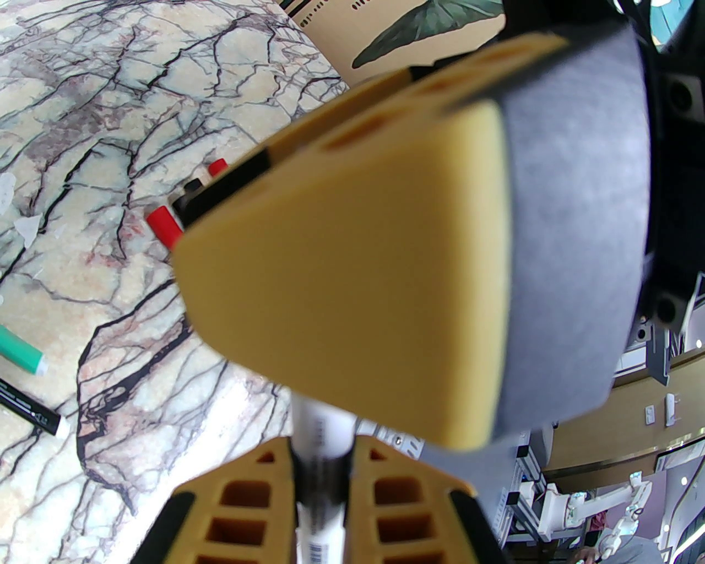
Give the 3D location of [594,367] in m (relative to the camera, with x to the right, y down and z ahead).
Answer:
(0.038, 0.014, 0.039)

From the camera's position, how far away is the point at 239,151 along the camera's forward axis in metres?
0.333

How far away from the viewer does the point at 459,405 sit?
35 millimetres

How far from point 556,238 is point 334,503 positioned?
0.266 feet

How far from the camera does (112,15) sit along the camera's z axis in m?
0.256

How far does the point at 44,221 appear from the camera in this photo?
18.9 cm

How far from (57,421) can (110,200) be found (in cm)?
15.8

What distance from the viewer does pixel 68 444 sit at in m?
0.160

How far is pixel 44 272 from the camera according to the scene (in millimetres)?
182

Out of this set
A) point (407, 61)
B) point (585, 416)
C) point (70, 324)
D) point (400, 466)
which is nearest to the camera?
point (400, 466)

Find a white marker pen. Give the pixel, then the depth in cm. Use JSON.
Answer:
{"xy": [322, 427], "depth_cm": 7.2}

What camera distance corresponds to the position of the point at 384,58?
1.761 ft

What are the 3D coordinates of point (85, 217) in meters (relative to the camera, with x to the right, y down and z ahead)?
(-0.164, -0.037, 0.213)

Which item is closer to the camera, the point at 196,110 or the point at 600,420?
the point at 196,110

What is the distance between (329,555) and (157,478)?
161mm

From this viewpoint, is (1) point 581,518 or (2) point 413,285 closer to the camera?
(2) point 413,285

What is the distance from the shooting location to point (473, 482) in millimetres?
463

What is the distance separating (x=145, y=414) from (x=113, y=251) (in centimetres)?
11.2
